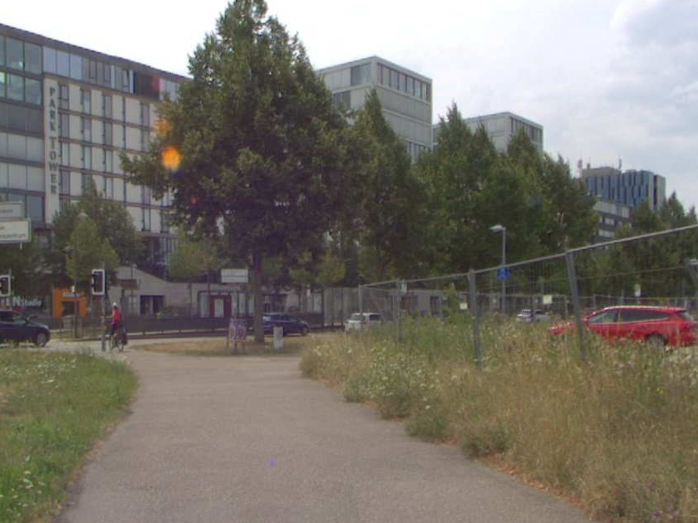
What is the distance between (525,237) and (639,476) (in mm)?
43146

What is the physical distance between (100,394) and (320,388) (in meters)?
4.27

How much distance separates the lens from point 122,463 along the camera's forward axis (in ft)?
25.2

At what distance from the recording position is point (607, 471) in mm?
5881

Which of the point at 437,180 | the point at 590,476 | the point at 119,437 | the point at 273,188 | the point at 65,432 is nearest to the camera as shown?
the point at 590,476

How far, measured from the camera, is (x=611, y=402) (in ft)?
24.1

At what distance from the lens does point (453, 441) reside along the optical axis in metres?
8.76

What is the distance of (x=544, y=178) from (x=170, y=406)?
4817 cm

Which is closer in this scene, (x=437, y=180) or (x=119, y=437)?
(x=119, y=437)

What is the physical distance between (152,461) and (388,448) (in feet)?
8.02

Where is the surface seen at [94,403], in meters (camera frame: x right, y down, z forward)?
(-3.72, 1.98, 11.44)

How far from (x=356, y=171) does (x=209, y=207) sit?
6450 mm

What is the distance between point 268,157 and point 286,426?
73.4 feet

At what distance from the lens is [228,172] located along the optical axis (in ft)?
95.2

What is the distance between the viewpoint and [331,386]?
15.3 meters

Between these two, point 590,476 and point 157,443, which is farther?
point 157,443

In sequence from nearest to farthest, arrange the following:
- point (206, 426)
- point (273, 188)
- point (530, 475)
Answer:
1. point (530, 475)
2. point (206, 426)
3. point (273, 188)

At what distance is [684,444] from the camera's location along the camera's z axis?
6.38m

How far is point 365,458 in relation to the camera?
25.9ft

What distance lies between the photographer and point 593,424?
6654mm

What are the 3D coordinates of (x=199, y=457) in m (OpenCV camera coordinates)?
(-1.52, 1.90, 8.07)

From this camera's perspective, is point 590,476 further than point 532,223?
No

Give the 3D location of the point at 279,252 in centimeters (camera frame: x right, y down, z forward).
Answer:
(-277, -33, 3215)
